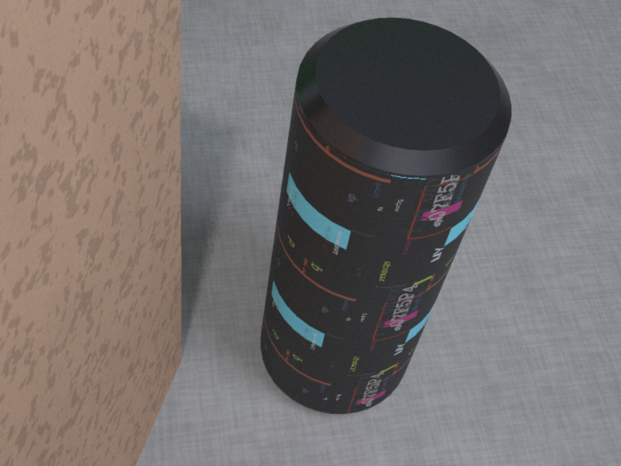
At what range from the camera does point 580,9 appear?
0.454 meters

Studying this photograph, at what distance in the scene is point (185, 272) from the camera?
1.092 ft

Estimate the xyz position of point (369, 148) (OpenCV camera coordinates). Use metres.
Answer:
(0.013, -0.019, 0.201)

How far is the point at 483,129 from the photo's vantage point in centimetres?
20.6

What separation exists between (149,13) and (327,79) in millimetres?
54

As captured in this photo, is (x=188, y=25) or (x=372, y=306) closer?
(x=372, y=306)

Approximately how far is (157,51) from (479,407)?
18.8cm

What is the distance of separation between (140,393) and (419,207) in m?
0.106

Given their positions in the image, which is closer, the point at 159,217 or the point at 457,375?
the point at 159,217

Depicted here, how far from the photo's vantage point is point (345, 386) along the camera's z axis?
0.285 metres

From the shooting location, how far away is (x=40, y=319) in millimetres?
161

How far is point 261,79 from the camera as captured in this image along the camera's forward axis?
0.398m

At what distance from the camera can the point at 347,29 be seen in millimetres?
221

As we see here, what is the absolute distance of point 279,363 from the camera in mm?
294

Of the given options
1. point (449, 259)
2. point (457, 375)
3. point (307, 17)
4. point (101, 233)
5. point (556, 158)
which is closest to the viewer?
point (101, 233)

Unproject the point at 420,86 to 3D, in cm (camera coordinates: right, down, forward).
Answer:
(2.6, -3.5, 21.2)

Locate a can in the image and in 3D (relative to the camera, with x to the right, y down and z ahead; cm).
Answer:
[374, 203], at (1.5, -0.7, 21.0)

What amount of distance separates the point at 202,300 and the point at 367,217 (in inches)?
5.01
